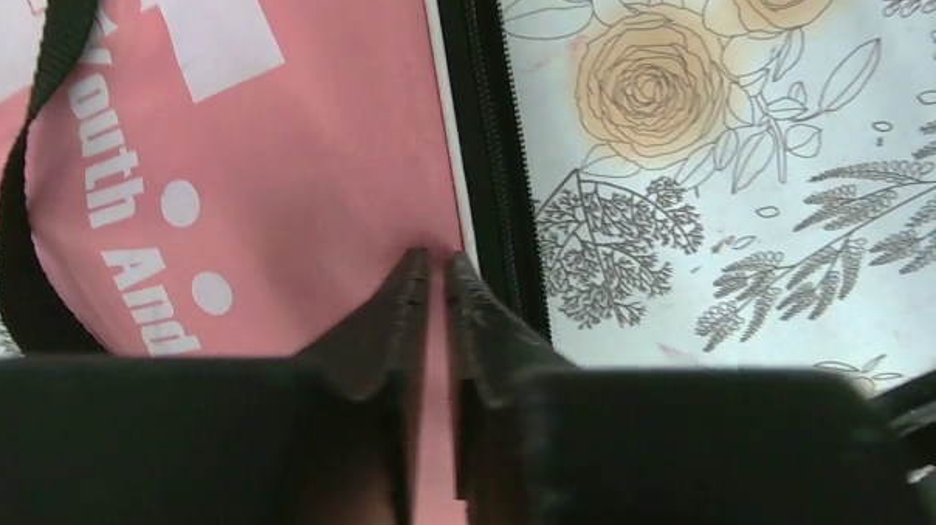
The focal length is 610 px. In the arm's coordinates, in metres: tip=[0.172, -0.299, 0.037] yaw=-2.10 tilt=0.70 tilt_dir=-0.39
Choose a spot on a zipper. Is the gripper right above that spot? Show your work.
Zipper: pixel (481, 72)
Going straight down, the gripper lands at: (434, 264)
Gap right in the picture: about 0.009 m
Gap up in the picture: about 0.047 m
Picture right, in the arm's axes = (cos(yaw), sin(yaw)) = (cos(-2.10), sin(-2.10)) = (-0.505, -0.863)
Picture up, in the arm's axes = (-sin(yaw), cos(yaw)) = (0.863, -0.505)
Move = gap right * picture right + gap up * picture up = 0.009 * (-0.505, -0.863) + 0.047 * (0.863, -0.505) = (0.036, -0.032) m
New position = tip + move = (0.172, -0.299) + (0.036, -0.032) = (0.208, -0.331) m
Length of the move = sqrt(0.036^2 + (-0.032)^2) = 0.048 m
Lined up (within 0.02 m)? 0.048 >= 0.02, so no
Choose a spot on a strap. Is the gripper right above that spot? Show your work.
Strap: pixel (61, 44)
Going straight down, the gripper lands at: (434, 264)
Gap right in the picture: about -0.100 m
Gap up in the picture: about 0.054 m
Picture right, in the arm's axes = (cos(yaw), sin(yaw)) = (cos(-2.10), sin(-2.10)) = (-0.505, -0.863)
Picture up, in the arm's axes = (-sin(yaw), cos(yaw)) = (0.863, -0.505)
Move = gap right * picture right + gap up * picture up = -0.100 * (-0.505, -0.863) + 0.054 * (0.863, -0.505) = (0.097, 0.059) m
New position = tip + move = (0.172, -0.299) + (0.097, 0.059) = (0.269, -0.240) m
Length of the move = sqrt(0.097^2 + 0.059^2) = 0.114 m
Lined up (within 0.02 m)? 0.114 >= 0.02, so no
